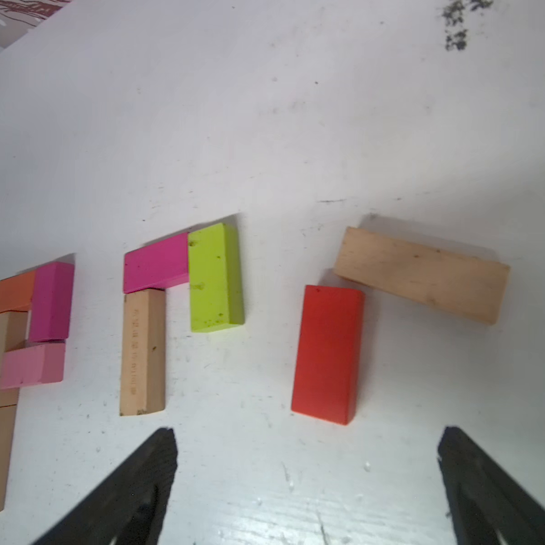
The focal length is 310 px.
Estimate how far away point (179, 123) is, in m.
0.250
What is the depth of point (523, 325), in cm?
13.4
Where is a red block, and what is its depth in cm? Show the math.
Position in the image: (329, 343)
Endpoints: (298, 351), (359, 358)
Span in pixels = sqrt((359 - 298)^2 + (358 - 351)^2) = 61 px
True span ≈ 3.1 cm
Distance = focal length * true span / span in pixels = 310 * 3.1 / 61 = 15.8 cm
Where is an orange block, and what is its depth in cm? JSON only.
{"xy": [15, 288], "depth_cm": 27.3}
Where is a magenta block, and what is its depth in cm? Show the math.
Position in the image: (157, 264)
Endpoints: (153, 243), (159, 288)
Span in pixels = sqrt((159 - 153)^2 + (288 - 243)^2) = 45 px
True span ≈ 3.1 cm
Distance = focal length * true span / span in pixels = 310 * 3.1 / 45 = 21.4 cm
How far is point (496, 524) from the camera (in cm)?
6.9
